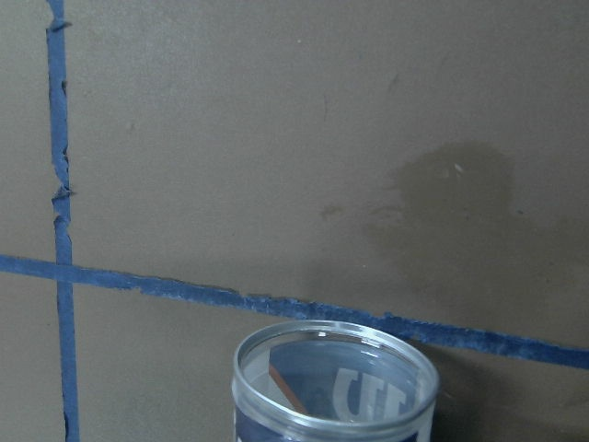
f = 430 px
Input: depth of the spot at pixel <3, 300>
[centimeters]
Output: Roughly 24.7 cm from the viewpoint.
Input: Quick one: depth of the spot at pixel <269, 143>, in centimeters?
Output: About 19.5 cm.
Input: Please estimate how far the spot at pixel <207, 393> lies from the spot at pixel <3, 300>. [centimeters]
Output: My estimate is 13.3 cm.
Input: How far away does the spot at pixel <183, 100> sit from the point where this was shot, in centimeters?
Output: It's 20.1 cm away.
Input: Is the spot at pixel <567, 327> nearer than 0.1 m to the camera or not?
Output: no
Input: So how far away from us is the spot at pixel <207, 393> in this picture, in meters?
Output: It's about 0.226 m away.
